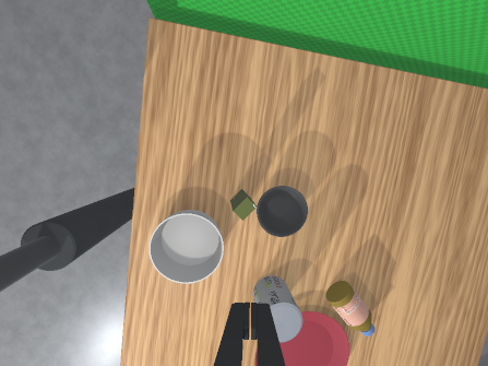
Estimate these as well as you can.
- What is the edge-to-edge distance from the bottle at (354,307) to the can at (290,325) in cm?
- 7.6 centimeters.
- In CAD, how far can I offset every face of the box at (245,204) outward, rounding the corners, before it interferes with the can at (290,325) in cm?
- 15.2 centimeters.
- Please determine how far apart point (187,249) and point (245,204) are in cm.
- 17.5 centimeters.
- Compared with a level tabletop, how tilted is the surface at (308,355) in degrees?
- 0°.
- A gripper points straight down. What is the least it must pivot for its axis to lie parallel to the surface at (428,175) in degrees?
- 90°.
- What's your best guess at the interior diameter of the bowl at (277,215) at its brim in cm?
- 9.0 centimeters.
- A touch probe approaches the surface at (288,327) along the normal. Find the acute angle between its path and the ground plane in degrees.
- 90°.
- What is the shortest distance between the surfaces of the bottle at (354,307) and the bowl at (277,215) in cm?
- 16.4 centimeters.
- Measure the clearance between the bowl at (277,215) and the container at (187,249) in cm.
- 7.1 centimeters.
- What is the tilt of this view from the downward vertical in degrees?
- 8°.
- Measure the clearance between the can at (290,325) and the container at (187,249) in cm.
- 10.0 centimeters.
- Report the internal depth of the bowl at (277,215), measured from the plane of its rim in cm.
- 4.5 centimeters.
